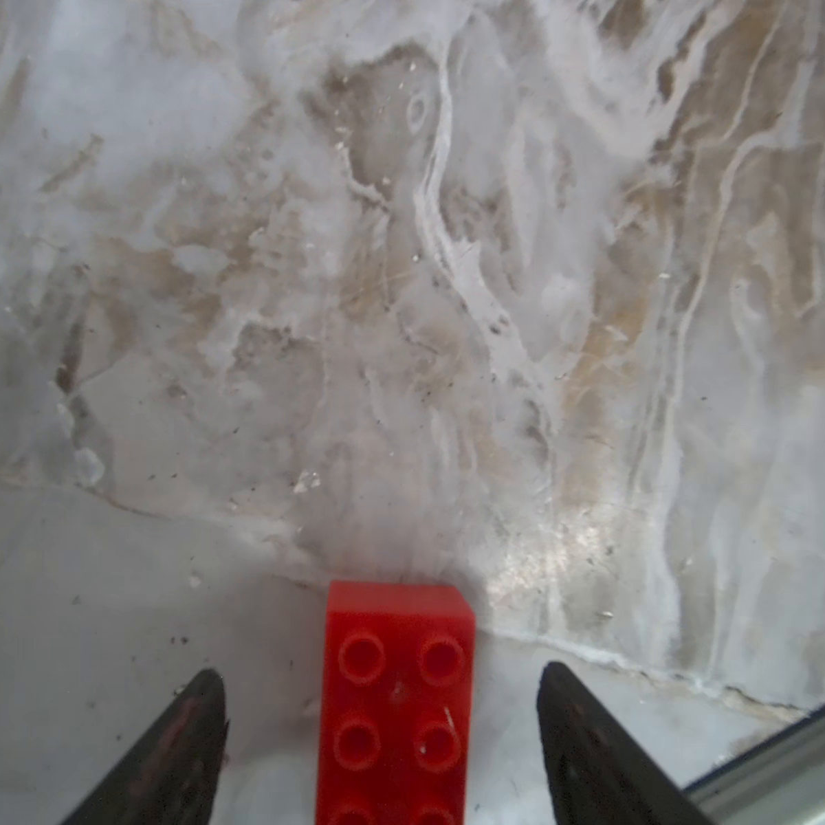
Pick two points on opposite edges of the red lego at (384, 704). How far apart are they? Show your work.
Real span ≈ 3.1 cm
Edges: (322, 702), (470, 709)
Apparent span = √((470 - 322)² + (709 - 702)²) = 148 px
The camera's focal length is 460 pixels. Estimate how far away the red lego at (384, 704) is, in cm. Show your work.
Distance = focal length · real span / apparent span = 460 · 3.1 / 148 = 9.6 cm
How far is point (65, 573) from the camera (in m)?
0.109
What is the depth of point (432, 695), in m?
0.095
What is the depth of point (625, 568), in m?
0.120
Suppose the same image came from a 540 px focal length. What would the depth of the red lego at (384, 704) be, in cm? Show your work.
Distance = focal length · real span / apparent span = 540 · 3.1 / 148 = 11.3 cm
